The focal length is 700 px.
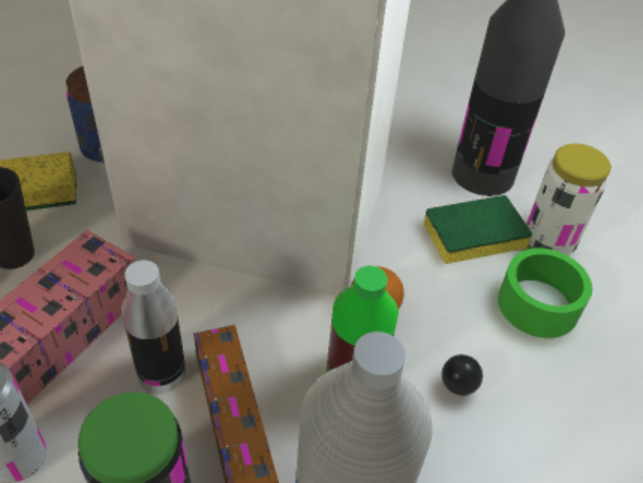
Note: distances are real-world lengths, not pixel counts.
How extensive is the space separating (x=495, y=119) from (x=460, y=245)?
0.163 m

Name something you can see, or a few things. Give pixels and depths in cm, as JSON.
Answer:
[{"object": "sponge", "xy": [44, 179], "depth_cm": 89.4}, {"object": "box", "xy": [236, 419], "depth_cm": 67.7}, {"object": "bottle", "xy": [153, 329], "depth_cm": 65.2}]

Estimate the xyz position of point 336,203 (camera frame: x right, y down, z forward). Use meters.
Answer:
(0.015, -0.040, 0.728)

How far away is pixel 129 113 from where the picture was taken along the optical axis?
712 mm

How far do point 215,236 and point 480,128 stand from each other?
364 millimetres

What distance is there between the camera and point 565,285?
846 millimetres

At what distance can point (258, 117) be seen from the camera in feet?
2.209

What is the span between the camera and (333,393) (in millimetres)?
439

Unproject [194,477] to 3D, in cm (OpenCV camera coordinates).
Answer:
(-12.2, 22.6, 67.5)

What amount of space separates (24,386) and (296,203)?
0.330 m

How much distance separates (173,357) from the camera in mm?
701

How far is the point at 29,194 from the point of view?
88.2 cm

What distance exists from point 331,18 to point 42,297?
409 mm

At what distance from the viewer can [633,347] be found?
81.0cm

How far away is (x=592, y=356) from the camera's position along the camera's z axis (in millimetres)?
798
